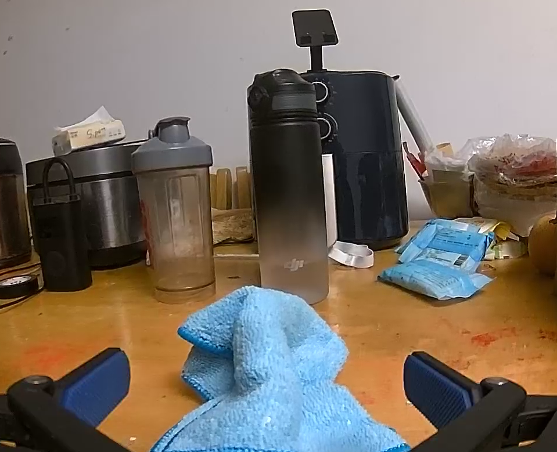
### how far away is the surface at (314, 6) from the wooden table at pixel (503, 323)
(in meters) Leave out the unit.
0.97

### Would you say the shaker at pixel (178, 213) is behind the wooden table at pixel (503, 323), depth-wise, from the camera's view?
Yes.

### Which object, the gradient bottle at pixel (291, 184) or the surface at (455, 170), has more distance to the camera?
surface at (455, 170)

### Depth of the crumpled blue microfibre cloth at pixel (271, 381) from the viewer? (in meters) Leave out the unit.
0.18

### Work out how far the surface at (410, 83) is from the camera's viewpoint. (in meters) Leave out the unit.
1.03

